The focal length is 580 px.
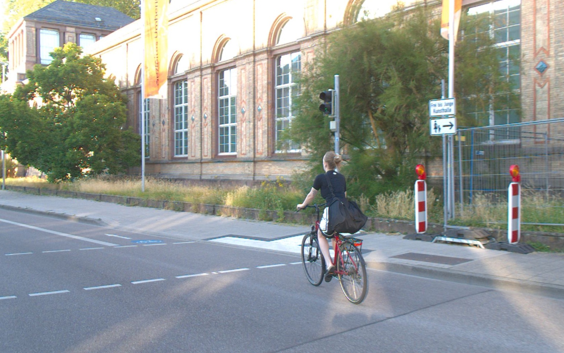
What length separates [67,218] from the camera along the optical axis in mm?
19836

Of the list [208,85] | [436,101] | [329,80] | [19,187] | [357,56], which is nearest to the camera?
[436,101]

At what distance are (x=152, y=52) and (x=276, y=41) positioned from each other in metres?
5.71

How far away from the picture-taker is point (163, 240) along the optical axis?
529 inches

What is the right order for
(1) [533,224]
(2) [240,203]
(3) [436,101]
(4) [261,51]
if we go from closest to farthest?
1. (1) [533,224]
2. (3) [436,101]
3. (2) [240,203]
4. (4) [261,51]

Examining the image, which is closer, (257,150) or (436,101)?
(436,101)

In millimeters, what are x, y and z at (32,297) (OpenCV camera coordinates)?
(-3097, 1428, 7181)

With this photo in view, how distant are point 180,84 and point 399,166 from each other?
2171 centimetres

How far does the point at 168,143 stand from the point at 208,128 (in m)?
4.65

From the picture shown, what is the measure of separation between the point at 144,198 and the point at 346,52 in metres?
11.8

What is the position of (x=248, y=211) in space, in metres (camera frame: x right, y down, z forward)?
(-0.98, 0.97, 17.07)

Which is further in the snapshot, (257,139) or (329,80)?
(257,139)

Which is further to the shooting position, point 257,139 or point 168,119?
point 168,119

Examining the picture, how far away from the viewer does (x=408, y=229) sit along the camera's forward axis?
1257 centimetres

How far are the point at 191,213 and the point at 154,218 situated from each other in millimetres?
1395

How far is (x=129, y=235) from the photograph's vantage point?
48.4 feet

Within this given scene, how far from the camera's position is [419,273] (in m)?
8.98

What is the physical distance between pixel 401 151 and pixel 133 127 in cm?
2593

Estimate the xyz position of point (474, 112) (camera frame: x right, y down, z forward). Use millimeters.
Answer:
(4678, -1484, 14086)

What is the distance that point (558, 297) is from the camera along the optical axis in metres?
7.46

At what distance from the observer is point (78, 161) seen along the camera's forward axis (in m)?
31.4

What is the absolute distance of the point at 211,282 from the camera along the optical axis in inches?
323

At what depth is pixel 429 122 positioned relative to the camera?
13.2m
